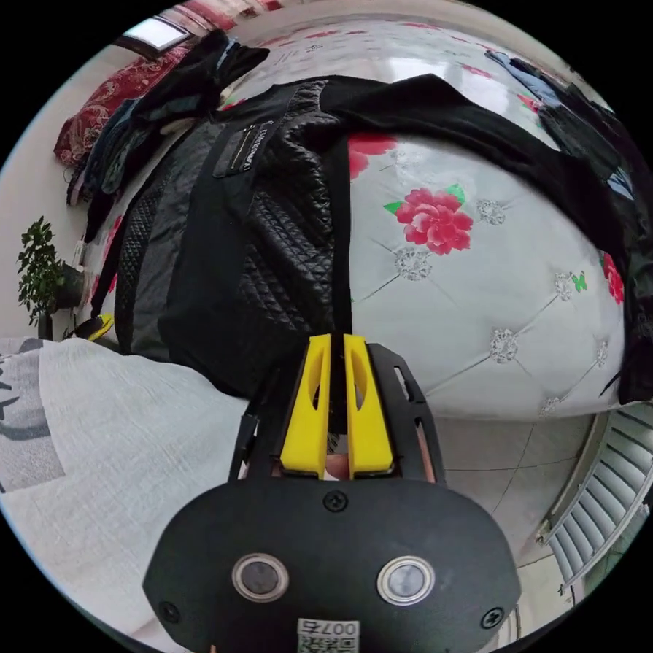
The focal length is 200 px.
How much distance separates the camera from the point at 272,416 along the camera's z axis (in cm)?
7.1

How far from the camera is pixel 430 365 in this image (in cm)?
17.9

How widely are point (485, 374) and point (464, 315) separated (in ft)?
0.207

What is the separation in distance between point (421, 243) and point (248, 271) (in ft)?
0.633

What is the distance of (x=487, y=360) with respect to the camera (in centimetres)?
16.2

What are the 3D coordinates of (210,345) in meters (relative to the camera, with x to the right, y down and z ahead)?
(-0.148, 0.022, 0.236)

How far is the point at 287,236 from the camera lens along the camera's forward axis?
0.713 ft

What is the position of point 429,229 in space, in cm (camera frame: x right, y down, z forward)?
(10.6, -10.2, 18.4)

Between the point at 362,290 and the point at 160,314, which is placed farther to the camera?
the point at 160,314

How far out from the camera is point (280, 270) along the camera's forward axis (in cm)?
21.6

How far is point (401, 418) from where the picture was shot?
6.8 cm

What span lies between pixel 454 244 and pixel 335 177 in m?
0.151

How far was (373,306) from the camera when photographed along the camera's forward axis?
0.196m

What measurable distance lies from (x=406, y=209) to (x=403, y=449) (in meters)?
0.222

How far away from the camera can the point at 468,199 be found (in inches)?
6.80

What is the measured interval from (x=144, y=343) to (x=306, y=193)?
14.26 inches

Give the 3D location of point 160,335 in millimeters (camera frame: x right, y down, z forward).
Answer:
(-271, 10, 269)

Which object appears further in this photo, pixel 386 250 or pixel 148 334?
pixel 148 334

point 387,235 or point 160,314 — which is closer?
point 387,235

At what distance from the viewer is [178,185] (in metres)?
0.293

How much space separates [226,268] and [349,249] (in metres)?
0.154
